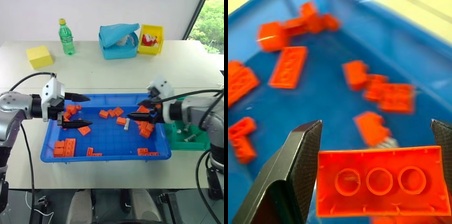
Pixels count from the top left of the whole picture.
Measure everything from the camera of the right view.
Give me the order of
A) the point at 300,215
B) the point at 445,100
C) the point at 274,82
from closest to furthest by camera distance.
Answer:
1. the point at 300,215
2. the point at 445,100
3. the point at 274,82

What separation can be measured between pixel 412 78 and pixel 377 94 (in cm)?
4.0

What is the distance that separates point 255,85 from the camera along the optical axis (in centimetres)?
24.2

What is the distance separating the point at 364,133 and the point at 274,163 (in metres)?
0.116

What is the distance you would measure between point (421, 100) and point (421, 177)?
114mm

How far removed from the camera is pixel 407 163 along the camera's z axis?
86 mm

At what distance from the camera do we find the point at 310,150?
0.260 ft

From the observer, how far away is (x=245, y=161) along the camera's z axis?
19.9 cm

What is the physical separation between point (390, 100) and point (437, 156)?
0.342 ft

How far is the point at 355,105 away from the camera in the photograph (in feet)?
0.639

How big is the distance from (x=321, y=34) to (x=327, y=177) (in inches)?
8.31

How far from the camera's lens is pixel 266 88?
0.236 m

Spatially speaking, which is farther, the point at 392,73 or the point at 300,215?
the point at 392,73

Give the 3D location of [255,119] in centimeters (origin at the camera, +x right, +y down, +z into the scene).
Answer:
(-9.9, 0.9, 22.1)

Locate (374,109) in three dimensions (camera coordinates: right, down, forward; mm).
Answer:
(35, -3, 188)

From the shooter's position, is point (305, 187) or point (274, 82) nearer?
point (305, 187)

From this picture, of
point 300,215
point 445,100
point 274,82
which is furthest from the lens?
point 274,82

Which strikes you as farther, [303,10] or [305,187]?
[303,10]

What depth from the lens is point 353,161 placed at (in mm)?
89

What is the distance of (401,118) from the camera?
17.5cm

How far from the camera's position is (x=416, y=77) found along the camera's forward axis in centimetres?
18.4

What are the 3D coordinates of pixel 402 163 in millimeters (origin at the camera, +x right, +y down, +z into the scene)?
(30, 25, 86)

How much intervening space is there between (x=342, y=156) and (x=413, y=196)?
0.121 ft
